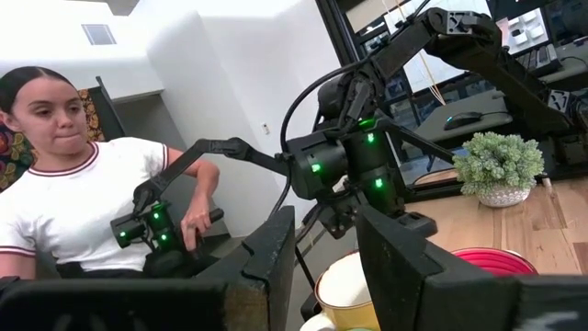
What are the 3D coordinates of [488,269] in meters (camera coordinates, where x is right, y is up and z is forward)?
(0.165, -0.091, 0.258)

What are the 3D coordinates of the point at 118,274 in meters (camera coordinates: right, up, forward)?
(-0.462, -0.275, 0.748)

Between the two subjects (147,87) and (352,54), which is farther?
(147,87)

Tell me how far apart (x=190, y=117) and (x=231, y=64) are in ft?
2.805

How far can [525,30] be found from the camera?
99.50 inches

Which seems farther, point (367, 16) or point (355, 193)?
point (367, 16)

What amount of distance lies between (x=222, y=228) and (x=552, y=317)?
4212mm

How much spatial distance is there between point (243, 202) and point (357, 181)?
3.455 m

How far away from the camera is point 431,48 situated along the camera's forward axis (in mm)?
475

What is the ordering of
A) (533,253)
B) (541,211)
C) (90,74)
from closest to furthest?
(533,253), (541,211), (90,74)

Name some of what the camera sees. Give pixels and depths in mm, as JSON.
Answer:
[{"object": "person", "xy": [73, 202], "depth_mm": 705}]

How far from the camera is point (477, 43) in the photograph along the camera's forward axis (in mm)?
450

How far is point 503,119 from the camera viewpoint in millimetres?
918

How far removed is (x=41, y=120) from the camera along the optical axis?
26.38 inches

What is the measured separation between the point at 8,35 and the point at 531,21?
453.2cm

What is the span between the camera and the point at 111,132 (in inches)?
62.25

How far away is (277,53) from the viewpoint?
11.260 ft

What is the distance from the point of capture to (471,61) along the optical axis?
480 millimetres
